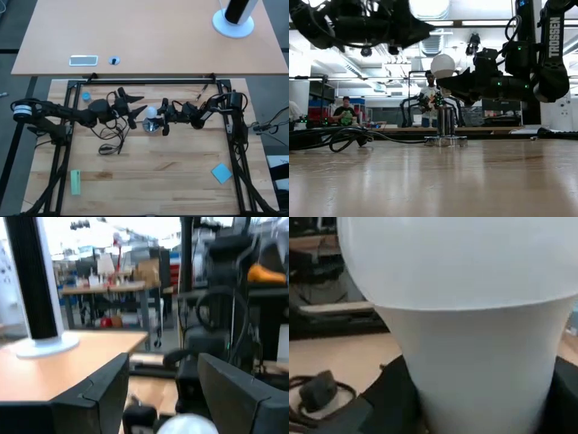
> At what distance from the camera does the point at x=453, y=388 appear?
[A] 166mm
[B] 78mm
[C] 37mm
[B] 78mm
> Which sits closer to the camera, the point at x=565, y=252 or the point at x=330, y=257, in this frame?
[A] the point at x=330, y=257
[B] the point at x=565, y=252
[B] the point at x=565, y=252
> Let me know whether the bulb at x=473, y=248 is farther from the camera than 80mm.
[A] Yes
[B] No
[B] No
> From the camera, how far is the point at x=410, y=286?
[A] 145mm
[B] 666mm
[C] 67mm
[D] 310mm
[C] 67mm
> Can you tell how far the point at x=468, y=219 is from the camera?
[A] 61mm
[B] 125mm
[A] 61mm
